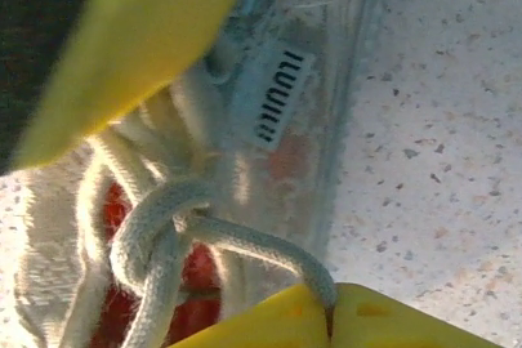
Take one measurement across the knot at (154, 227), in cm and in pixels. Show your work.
Actual size ≈ 2.2 cm
Endpoints: (117, 279), (190, 178)
Size in pixels = √((190 − 117)² + (279 − 178)²) = 125 px
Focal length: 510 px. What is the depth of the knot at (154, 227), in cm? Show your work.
Distance from the camera = focal length × actual size ÷ size in pixels = 510 × 2.2 ÷ 125 = 9.0 cm
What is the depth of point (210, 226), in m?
0.09
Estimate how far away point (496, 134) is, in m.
0.17
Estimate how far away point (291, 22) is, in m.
0.12
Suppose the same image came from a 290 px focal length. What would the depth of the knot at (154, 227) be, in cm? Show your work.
Distance from the camera = focal length × actual size ÷ size in pixels = 290 × 2.2 ÷ 125 = 5.1 cm
